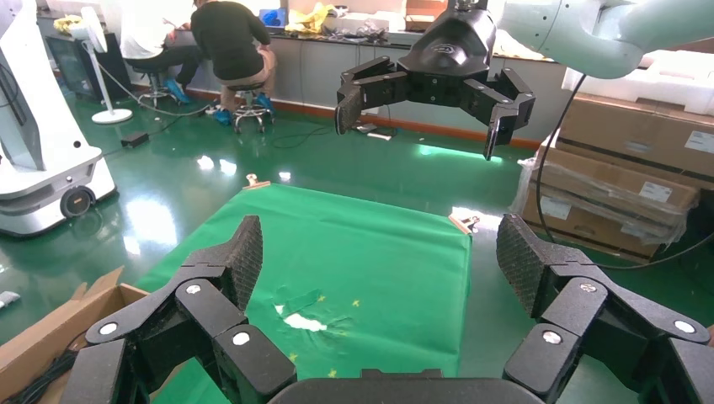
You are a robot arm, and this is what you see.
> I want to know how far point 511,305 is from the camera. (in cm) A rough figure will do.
169 cm
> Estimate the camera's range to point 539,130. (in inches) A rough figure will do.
115 in
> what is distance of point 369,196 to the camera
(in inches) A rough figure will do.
96 in
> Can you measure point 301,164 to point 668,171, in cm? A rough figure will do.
218 cm
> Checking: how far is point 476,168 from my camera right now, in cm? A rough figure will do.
278 cm
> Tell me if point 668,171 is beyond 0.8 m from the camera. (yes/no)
yes
